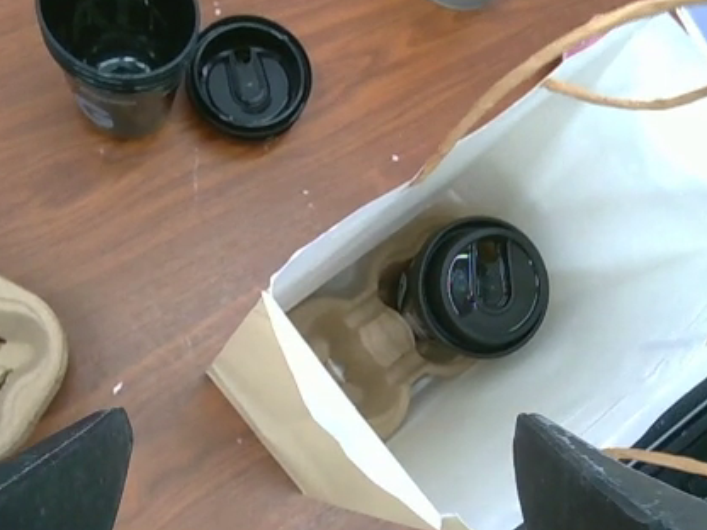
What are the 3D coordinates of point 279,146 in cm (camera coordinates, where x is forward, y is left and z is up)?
(51.8, 5.7, 9.0)

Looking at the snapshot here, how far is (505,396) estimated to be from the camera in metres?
0.364

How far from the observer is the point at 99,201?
1.529 feet

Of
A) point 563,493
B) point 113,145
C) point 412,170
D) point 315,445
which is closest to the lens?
point 563,493

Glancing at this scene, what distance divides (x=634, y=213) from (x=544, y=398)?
0.369 feet

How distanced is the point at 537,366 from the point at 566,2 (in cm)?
42.3

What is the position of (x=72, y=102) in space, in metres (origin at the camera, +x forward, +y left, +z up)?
(0.480, 0.200, 0.115)

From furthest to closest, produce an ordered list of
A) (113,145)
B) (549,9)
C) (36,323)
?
(549,9)
(113,145)
(36,323)

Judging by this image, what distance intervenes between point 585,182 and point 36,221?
1.157 ft

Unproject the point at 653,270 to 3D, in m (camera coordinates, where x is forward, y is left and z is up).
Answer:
(0.358, -0.163, -0.004)

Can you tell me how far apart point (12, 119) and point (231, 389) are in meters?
0.245

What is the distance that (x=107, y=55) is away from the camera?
1.512 ft

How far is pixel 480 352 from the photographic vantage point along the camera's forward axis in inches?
15.79

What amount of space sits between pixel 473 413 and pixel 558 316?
0.090 meters

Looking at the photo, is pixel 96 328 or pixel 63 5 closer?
pixel 63 5

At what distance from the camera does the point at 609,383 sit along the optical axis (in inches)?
11.48

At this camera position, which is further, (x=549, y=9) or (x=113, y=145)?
(x=549, y=9)

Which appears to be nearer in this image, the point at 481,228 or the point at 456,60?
the point at 481,228

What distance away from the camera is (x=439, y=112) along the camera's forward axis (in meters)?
0.571

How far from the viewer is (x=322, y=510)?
1.491 ft

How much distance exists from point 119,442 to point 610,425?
0.184 metres

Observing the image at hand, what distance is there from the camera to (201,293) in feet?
1.542

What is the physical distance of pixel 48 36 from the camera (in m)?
0.371
